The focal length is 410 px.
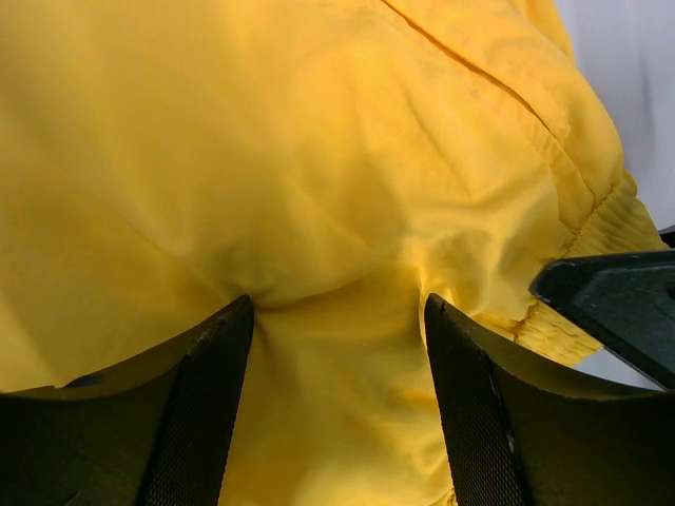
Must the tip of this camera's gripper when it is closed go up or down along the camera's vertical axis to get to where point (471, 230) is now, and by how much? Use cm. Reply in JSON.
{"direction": "up", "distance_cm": 2.5}

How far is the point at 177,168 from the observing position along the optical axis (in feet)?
0.421

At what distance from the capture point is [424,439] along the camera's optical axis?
159 millimetres

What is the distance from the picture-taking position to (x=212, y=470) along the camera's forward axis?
0.346 ft

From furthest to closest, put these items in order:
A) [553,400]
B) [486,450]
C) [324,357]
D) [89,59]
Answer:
[324,357], [89,59], [486,450], [553,400]

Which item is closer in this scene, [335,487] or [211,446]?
[211,446]

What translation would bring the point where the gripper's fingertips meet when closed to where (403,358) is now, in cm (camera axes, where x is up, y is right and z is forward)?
(-2.3, 2.5, 0.4)

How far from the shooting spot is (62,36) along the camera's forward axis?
11.6 centimetres

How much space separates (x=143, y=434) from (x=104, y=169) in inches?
3.37

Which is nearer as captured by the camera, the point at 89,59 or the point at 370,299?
the point at 89,59

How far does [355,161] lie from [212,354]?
3.10 inches

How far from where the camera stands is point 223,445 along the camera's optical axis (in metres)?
0.115

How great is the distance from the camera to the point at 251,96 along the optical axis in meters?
0.132

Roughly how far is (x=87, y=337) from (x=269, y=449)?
2.85 inches

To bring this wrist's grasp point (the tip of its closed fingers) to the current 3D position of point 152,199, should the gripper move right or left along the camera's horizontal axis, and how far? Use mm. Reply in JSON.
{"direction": "left", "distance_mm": 57}

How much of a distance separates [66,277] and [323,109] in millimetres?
96

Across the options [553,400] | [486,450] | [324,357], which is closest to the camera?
[553,400]

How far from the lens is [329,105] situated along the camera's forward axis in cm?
14.0

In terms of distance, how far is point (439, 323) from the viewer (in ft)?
0.422

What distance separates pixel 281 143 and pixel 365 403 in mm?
98

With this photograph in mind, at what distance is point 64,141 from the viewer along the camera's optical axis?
0.386 feet

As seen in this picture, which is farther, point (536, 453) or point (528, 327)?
point (528, 327)

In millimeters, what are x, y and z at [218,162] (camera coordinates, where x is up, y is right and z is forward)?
(28, -39, 131)

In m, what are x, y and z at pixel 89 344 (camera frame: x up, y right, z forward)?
(-0.029, -0.077, 0.124)

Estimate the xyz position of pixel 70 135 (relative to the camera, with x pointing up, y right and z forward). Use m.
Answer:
(0.033, -0.079, 0.118)

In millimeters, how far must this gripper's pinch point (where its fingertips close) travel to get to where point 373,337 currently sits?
19

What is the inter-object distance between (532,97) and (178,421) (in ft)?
0.518
